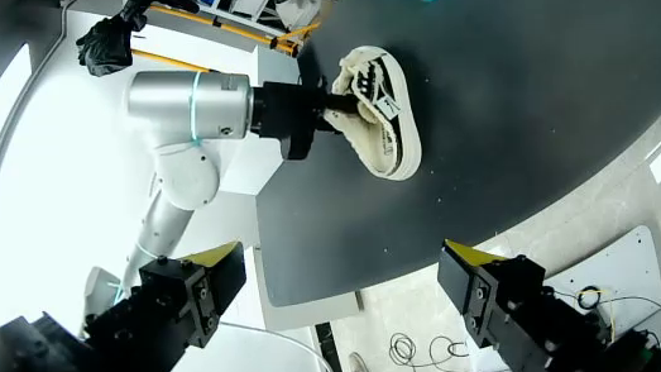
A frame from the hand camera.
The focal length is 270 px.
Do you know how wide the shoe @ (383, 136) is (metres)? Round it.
0.12 metres
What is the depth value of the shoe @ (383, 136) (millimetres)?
395 millimetres
